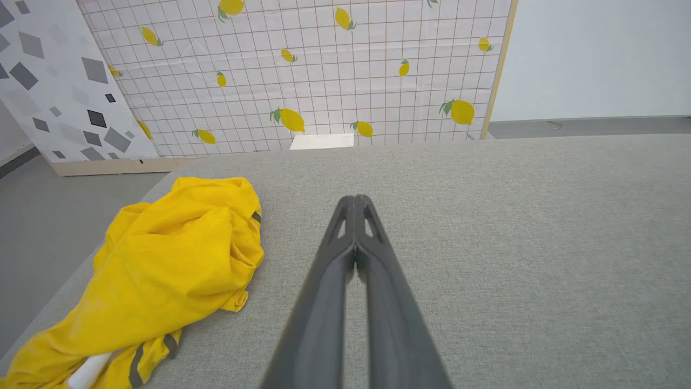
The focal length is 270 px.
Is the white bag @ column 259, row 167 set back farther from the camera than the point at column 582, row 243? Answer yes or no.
This image doesn't seem to have a white bag in it.

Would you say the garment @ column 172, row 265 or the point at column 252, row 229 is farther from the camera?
The point at column 252, row 229 is farther.

